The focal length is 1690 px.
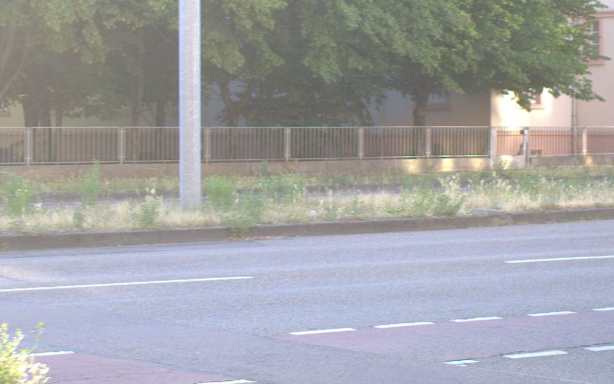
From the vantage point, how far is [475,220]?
21.0m

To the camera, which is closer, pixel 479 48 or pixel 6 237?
pixel 6 237

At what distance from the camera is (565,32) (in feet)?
149

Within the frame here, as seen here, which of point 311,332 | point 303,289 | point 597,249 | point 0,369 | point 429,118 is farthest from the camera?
point 429,118

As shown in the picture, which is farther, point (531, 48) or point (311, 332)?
point (531, 48)

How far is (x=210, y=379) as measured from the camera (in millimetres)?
9822

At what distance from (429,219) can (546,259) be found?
3.60 metres

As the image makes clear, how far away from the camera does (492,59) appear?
141 feet

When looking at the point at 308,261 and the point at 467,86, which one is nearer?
the point at 308,261

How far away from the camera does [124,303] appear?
523 inches

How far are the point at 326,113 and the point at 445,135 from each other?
4.71 metres

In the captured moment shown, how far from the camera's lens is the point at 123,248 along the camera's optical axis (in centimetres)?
1767

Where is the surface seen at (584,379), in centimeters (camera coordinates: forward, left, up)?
(1002, -164, -110)

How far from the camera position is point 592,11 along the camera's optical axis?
48.2 meters

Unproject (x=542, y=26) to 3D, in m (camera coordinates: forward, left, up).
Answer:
(44.45, -6.22, 4.32)

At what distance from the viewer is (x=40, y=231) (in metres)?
17.6

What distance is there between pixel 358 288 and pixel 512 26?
2974 centimetres

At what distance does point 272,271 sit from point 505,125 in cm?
3637

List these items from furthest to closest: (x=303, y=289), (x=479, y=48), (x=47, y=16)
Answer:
1. (x=479, y=48)
2. (x=47, y=16)
3. (x=303, y=289)

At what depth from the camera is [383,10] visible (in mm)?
38160

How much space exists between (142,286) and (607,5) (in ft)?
117

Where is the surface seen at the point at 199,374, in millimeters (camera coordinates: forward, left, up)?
(9956, 633, -1066)

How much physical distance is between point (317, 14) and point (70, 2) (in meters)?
6.18
